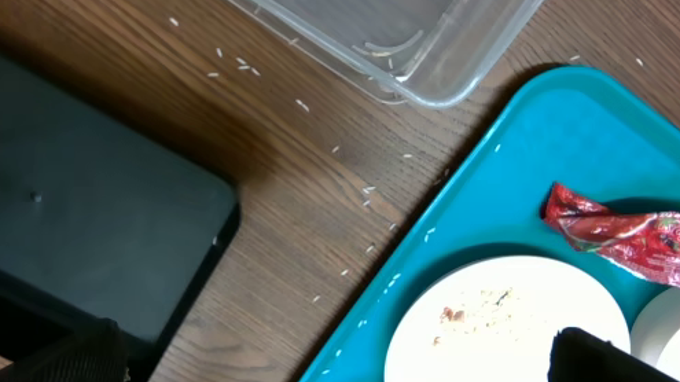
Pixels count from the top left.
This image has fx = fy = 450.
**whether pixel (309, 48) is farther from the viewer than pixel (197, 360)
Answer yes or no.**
no

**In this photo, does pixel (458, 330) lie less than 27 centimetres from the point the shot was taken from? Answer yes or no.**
no

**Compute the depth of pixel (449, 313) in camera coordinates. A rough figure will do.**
34 centimetres

